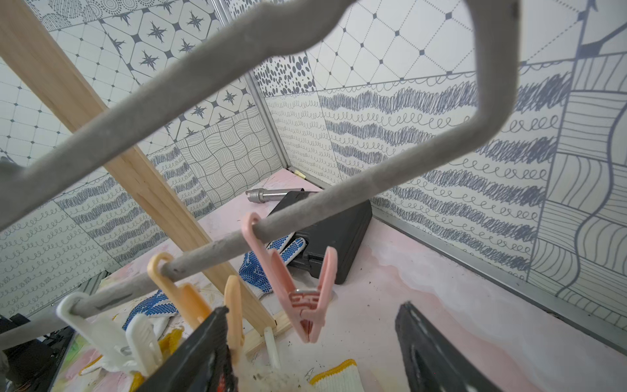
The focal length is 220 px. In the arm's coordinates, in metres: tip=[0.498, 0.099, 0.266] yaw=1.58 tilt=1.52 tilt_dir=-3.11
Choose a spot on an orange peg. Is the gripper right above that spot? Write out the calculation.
Orange peg: at (190, 298)
Spot straight below the gripper: below the picture
Error right in the picture ~ -0.075 m
Error up in the picture ~ 0.025 m
Picture right, in the arm's axes = (cos(yaw), sin(yaw)) = (cos(1.58), sin(1.58)) = (-0.009, 1.000)
Picture up, in the arm's axes = (-sin(yaw), cos(yaw)) = (-1.000, -0.009)
Move = error right * picture right + error up * picture up = -0.075 * (-0.009, 1.000) + 0.025 * (-1.000, -0.009) = (-0.024, -0.075) m
Goal = tip + move = (0.498, 0.099) + (-0.024, -0.075) = (0.474, 0.024) m
Distance to move = sqrt((-0.024)**2 + (-0.075)**2) = 0.079 m
Lined up (within 0.02 m)? 0.079 >= 0.02, so no
